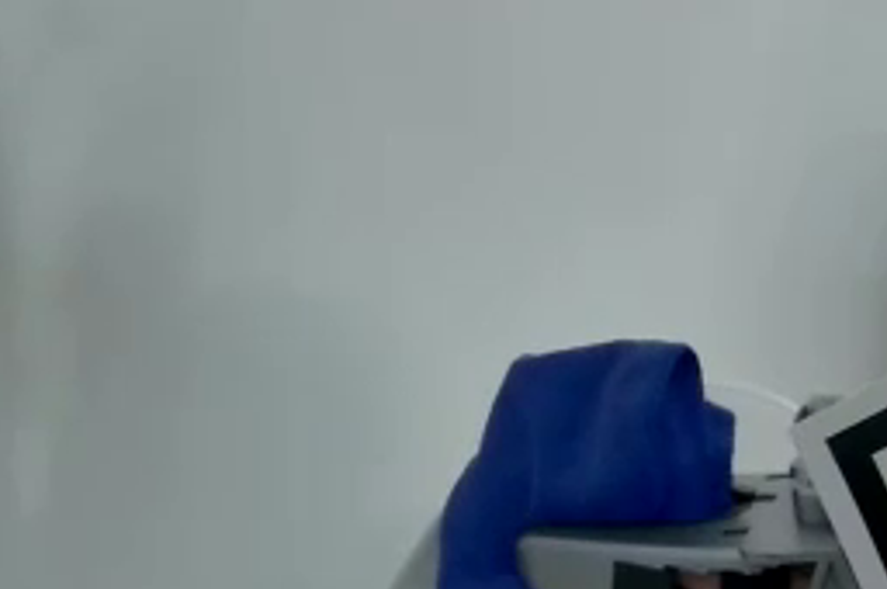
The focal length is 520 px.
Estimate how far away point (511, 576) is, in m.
0.205
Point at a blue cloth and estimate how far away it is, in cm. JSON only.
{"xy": [601, 438], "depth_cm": 19.4}
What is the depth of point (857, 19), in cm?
54.9
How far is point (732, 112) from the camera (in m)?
0.548
